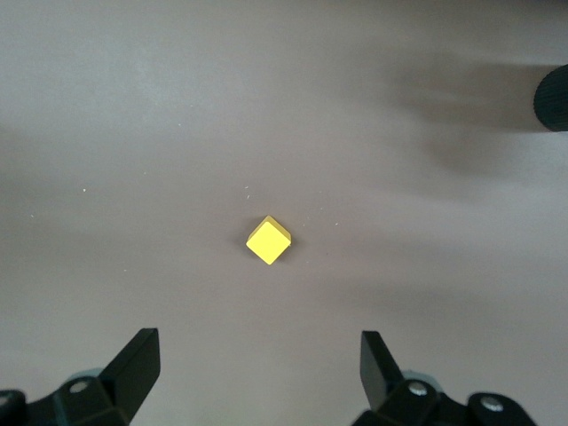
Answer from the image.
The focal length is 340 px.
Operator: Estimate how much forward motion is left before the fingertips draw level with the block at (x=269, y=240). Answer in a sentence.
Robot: The approach-axis offset between the TCP and the block at (x=269, y=240) is 0.346 metres.
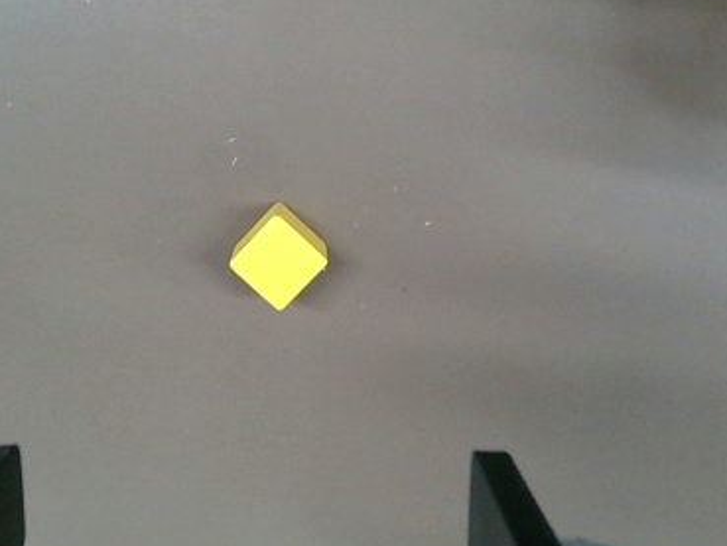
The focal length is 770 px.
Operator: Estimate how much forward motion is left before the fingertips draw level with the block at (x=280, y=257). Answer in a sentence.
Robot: The approach-axis offset between the TCP and the block at (x=280, y=257) is 0.352 metres.
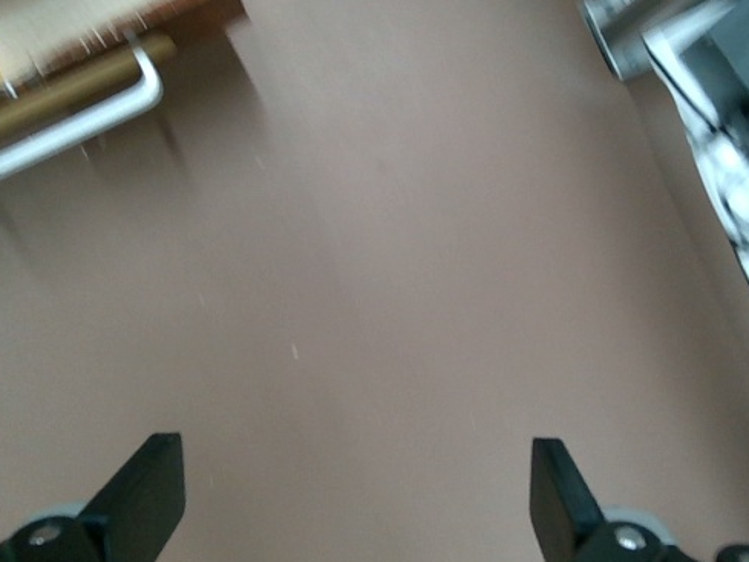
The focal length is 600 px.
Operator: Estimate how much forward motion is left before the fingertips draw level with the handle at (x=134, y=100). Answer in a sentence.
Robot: The approach-axis offset between the TCP and the handle at (x=134, y=100) is 0.273 metres.
